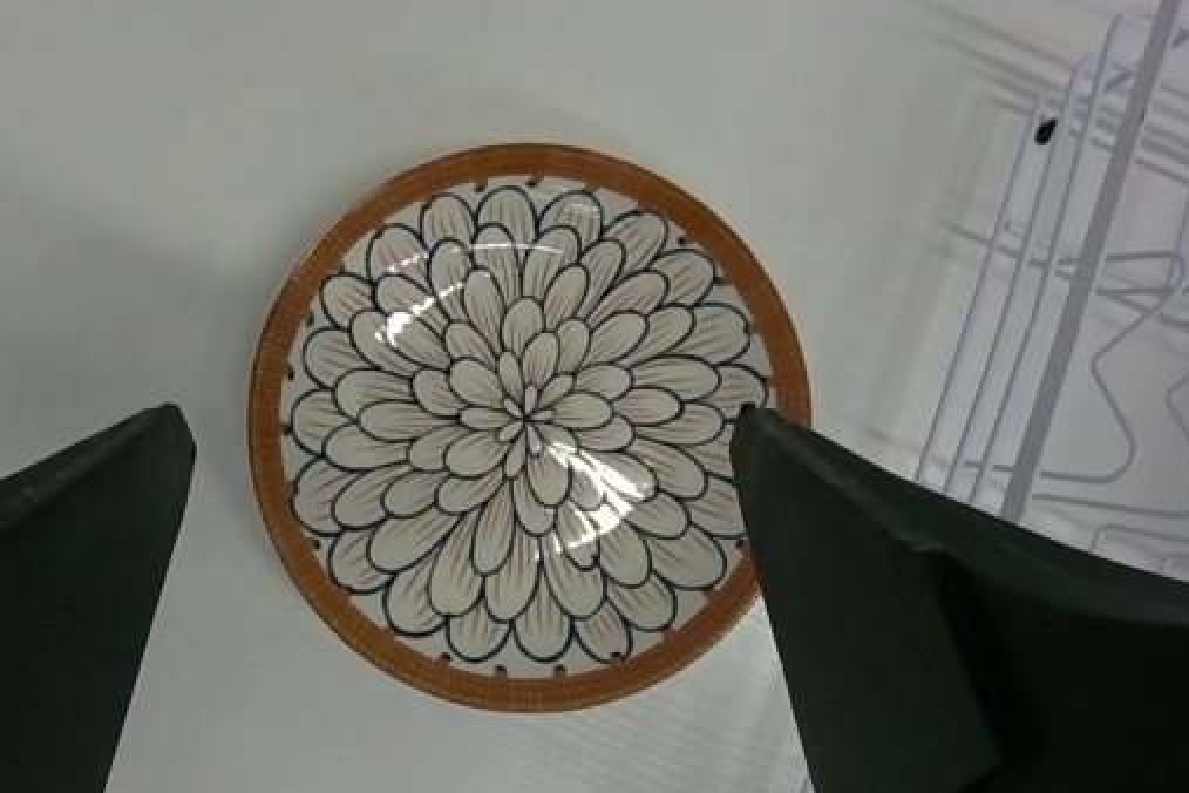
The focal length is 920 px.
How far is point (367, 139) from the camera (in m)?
0.371
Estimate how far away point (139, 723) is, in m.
0.336
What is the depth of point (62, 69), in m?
0.367
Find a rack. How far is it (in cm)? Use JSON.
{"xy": [1089, 397], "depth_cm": 38.1}
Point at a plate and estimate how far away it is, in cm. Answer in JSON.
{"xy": [512, 362], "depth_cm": 35.4}
